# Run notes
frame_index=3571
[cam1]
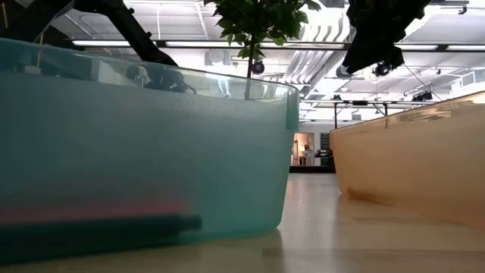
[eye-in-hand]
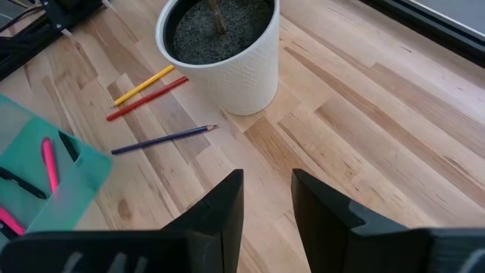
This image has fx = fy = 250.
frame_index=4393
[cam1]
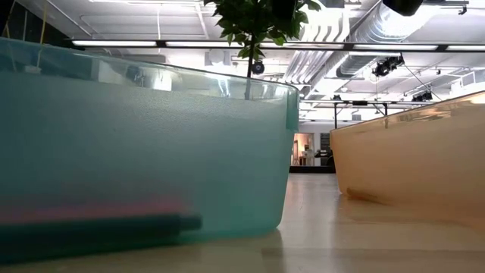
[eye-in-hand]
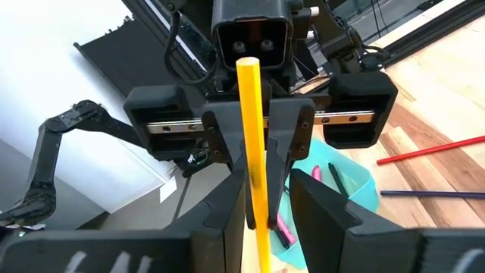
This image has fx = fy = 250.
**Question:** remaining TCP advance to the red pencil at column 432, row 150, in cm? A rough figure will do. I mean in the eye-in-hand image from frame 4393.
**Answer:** 26 cm

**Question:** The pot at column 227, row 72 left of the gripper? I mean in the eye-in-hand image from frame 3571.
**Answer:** yes

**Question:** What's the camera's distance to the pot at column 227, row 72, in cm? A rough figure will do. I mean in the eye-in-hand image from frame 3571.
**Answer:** 23 cm

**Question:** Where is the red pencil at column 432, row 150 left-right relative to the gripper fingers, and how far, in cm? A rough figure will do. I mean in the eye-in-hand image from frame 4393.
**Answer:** right by 29 cm

